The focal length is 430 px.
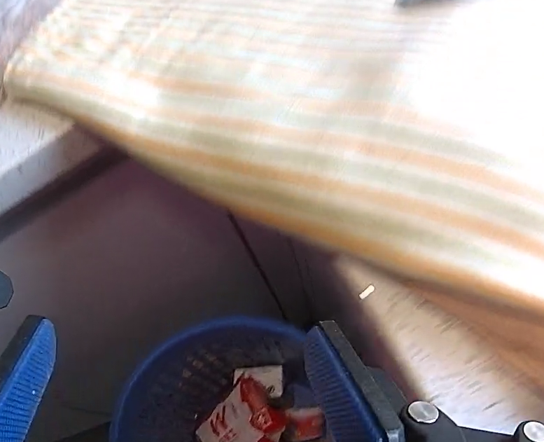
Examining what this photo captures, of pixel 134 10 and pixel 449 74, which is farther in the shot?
pixel 134 10

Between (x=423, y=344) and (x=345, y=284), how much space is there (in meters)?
0.040

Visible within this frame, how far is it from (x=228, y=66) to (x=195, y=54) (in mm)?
24

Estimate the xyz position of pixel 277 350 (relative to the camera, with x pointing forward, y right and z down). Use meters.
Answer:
(0.485, 0.010, 0.148)

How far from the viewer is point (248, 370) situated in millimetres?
516

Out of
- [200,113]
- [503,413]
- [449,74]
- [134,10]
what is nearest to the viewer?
[503,413]

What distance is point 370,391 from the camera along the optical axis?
86 mm

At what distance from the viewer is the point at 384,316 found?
0.513 feet

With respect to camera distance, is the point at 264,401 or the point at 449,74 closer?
the point at 449,74

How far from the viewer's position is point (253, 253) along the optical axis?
52.6cm

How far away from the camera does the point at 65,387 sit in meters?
0.603

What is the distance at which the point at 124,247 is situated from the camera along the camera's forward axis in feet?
1.291

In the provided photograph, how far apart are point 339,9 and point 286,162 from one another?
10.5 cm

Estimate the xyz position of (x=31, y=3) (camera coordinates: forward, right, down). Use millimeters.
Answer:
(341, -228, -220)

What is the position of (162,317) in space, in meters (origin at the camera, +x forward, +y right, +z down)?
(0.547, -0.141, 0.128)

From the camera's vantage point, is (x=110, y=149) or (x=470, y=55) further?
(x=110, y=149)

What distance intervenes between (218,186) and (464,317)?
117 millimetres

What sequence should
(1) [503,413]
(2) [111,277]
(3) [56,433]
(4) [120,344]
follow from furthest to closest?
(3) [56,433] → (4) [120,344] → (2) [111,277] → (1) [503,413]

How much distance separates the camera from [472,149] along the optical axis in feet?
0.489

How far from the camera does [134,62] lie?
9.05 inches

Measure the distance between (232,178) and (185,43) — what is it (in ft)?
0.315

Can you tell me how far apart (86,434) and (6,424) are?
1010 mm

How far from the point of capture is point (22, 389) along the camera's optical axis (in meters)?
0.078
